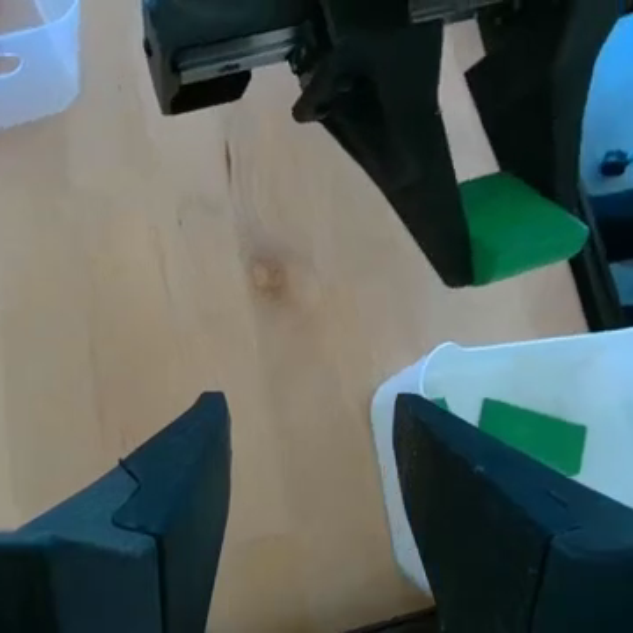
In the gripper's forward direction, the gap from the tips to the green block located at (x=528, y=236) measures 7.3 centimetres.
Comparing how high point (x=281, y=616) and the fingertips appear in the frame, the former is lower.
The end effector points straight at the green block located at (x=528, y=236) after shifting 7.0 centimetres right and 2.1 centimetres up.
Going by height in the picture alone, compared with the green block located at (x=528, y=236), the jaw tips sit lower.
